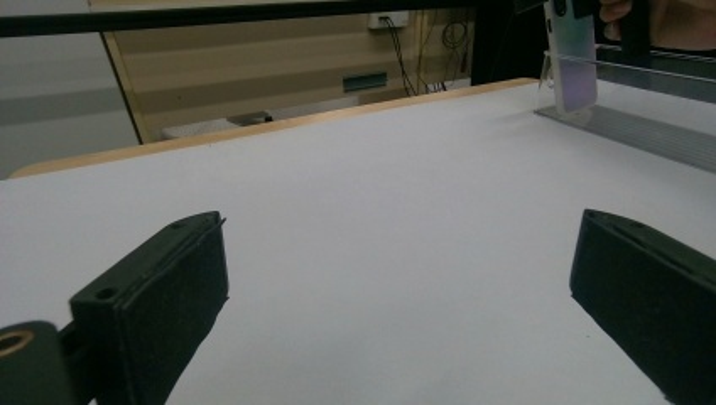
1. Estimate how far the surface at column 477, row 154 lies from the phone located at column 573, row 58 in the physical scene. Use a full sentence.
The distance of the phone located at column 573, row 58 from the surface at column 477, row 154 is about 6.8 inches.
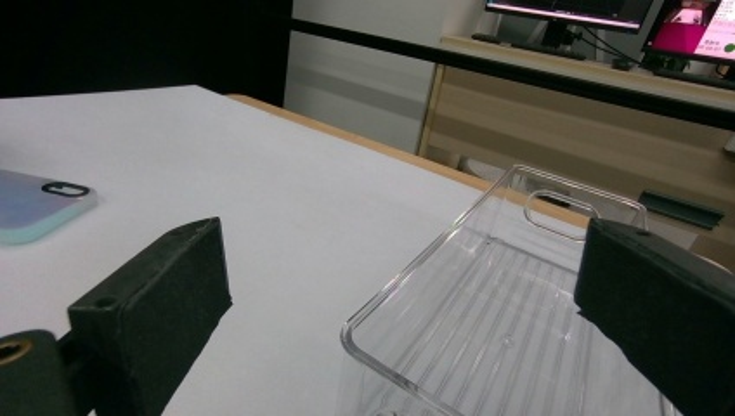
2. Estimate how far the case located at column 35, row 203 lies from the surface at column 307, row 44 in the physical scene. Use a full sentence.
The distance of the surface at column 307, row 44 from the case located at column 35, row 203 is about 64.7 inches.
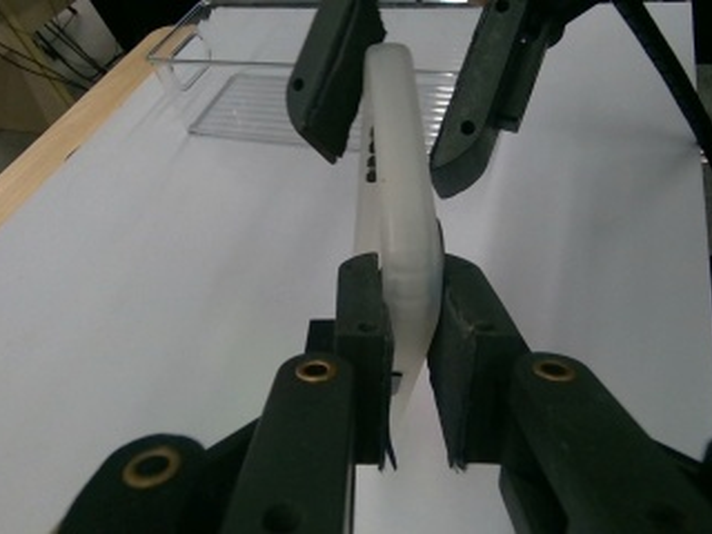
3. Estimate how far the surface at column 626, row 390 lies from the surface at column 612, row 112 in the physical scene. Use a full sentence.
The distance of the surface at column 612, row 112 from the surface at column 626, row 390 is about 8.7 inches.
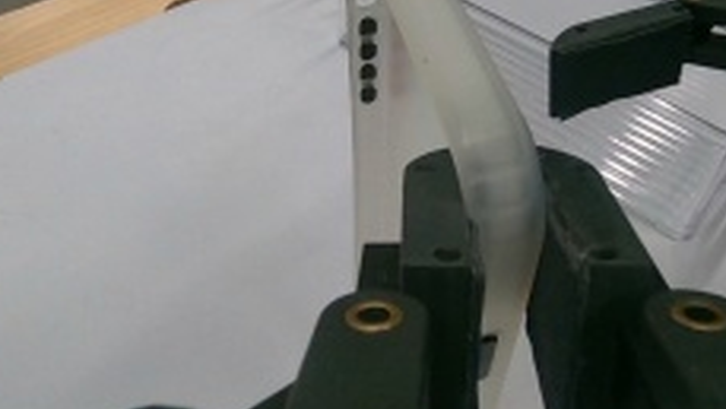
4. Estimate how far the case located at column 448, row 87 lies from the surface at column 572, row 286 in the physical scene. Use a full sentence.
The distance of the surface at column 572, row 286 from the case located at column 448, row 87 is about 1.1 inches.
